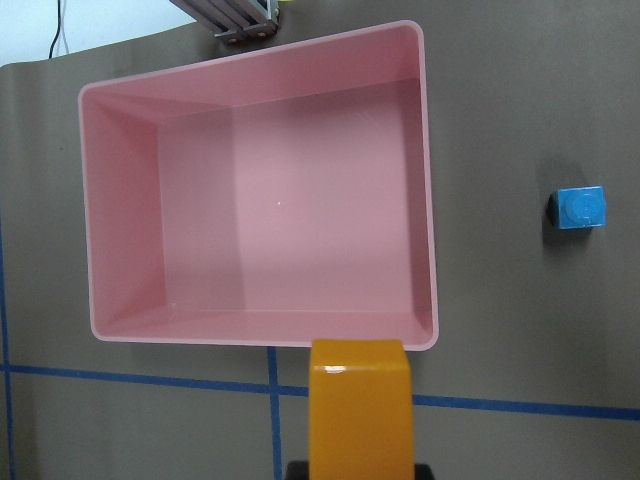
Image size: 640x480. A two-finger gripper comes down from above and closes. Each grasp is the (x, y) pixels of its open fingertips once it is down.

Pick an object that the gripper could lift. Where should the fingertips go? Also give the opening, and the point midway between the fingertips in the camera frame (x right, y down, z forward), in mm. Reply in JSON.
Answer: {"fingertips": [[540, 209], [615, 208]], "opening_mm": 54, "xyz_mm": [205, -24, 370]}

